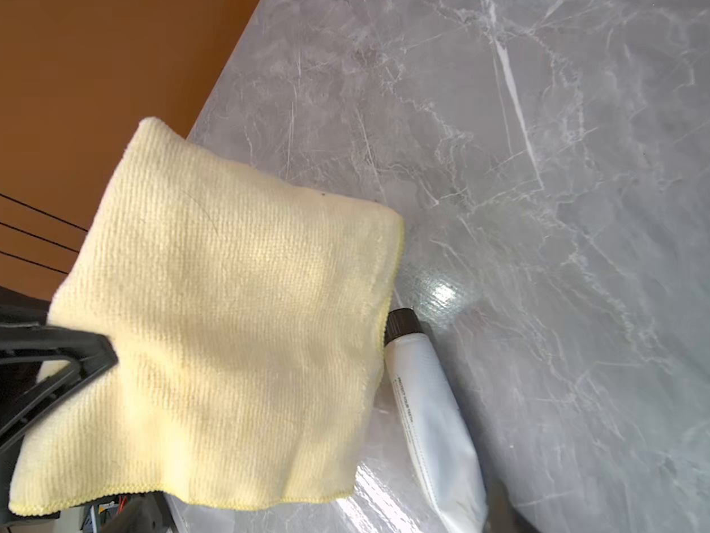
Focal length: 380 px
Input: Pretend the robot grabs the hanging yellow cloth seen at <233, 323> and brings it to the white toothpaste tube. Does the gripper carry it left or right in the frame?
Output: right
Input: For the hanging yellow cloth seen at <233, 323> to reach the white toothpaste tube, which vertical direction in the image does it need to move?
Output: down
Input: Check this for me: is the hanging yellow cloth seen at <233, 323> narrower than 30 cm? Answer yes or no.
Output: yes
